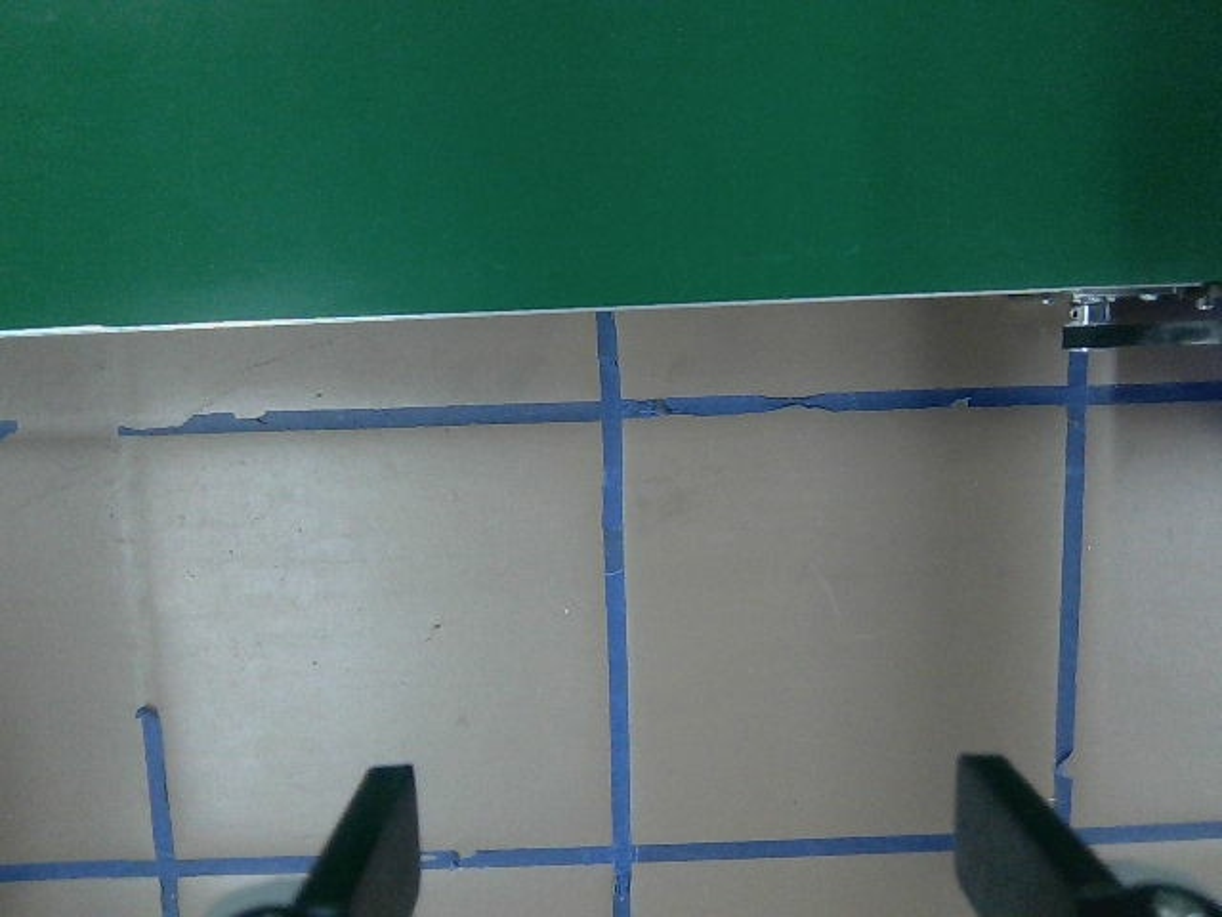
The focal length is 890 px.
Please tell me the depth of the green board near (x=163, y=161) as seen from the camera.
366 mm
